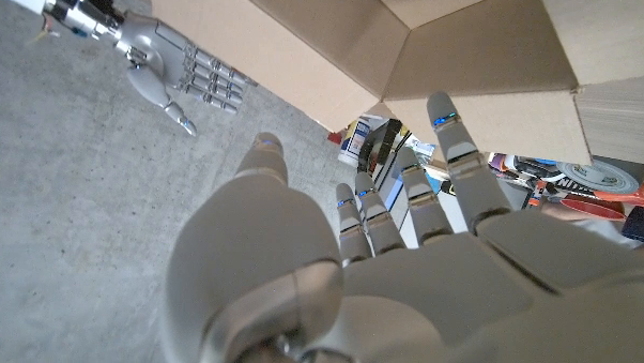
The z-distance from the camera to the cardboard package seen at <434, 50> is 27.7 cm.
The z-distance from the camera to the surface at <477, 15> is 24.6 cm.
The z-distance from the camera to the surface at <318, 9> is 26.8 cm.
The z-distance from the camera to the surface at <59, 38> is 62.9 cm.
The z-distance from the camera to the surface at <350, 34> is 29.1 cm.
The z-distance from the camera to the surface at <295, 168> is 125.5 cm.
Of the surface at <347, 33> and the surface at <508, 21>, the one with the larger depth is the surface at <347, 33>.
The vector from the cardboard package seen at <434, 50> to the surface at <508, 21> has a length of 7.2 cm.
